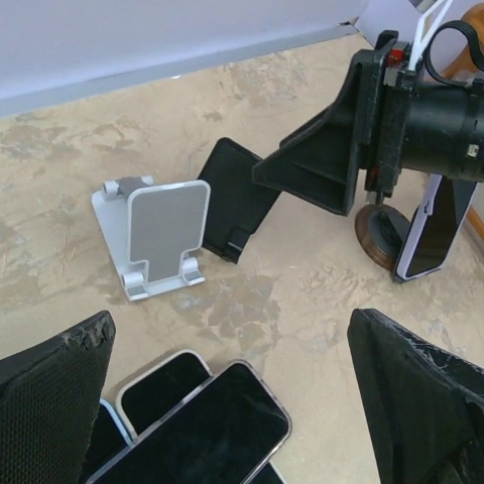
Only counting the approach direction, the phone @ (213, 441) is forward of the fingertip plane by 2.6 centimetres.
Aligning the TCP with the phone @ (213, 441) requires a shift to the left.
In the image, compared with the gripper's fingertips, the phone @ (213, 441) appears lower.
